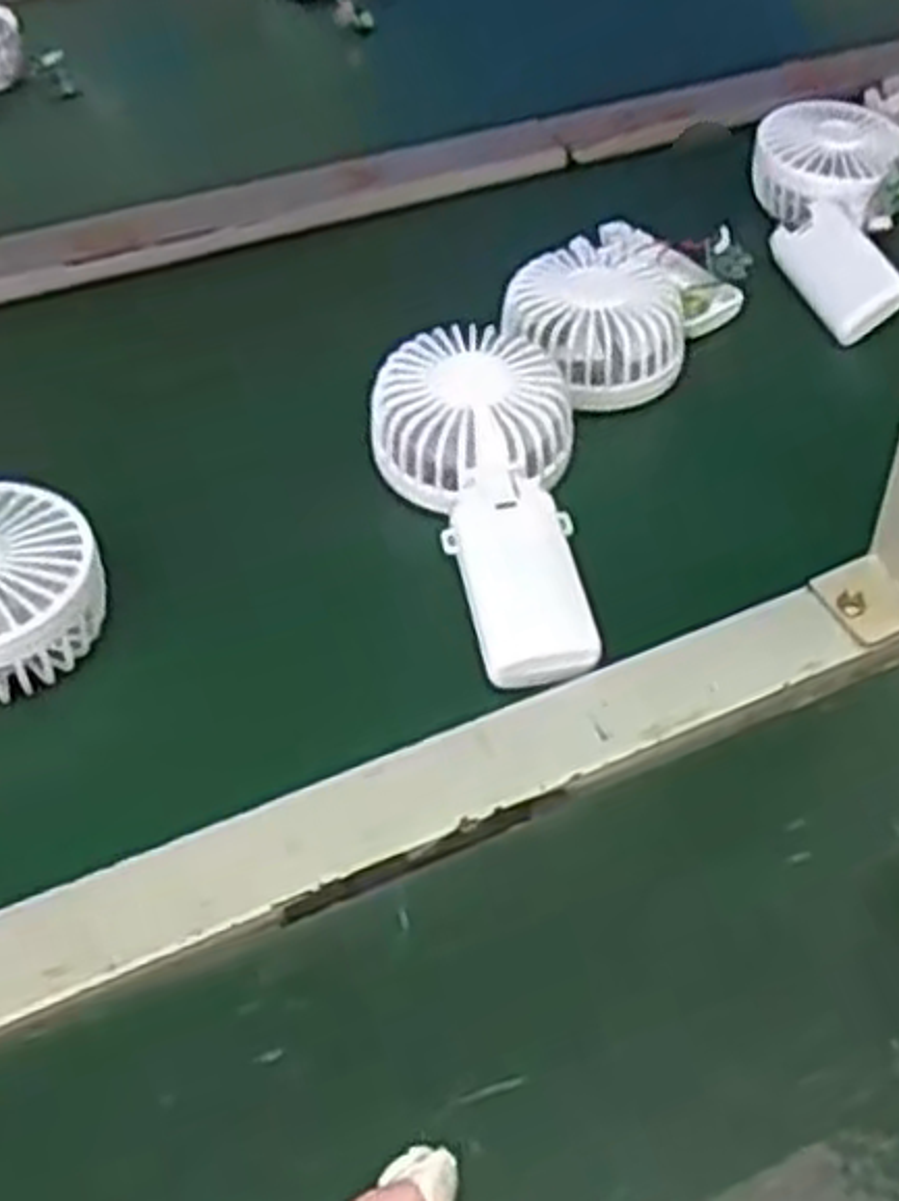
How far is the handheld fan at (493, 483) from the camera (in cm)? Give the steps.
Opposite edges: (454, 323), (504, 691)
True size ≈ 15.6 cm
Apparent size = sqrt((504 - 454)^2 + (691 - 323)^2) = 371 px
Focal length ≈ 1320 px
Depth = focal length * true size / apparent size = 1320 * 15.6 / 371 = 55.5 cm
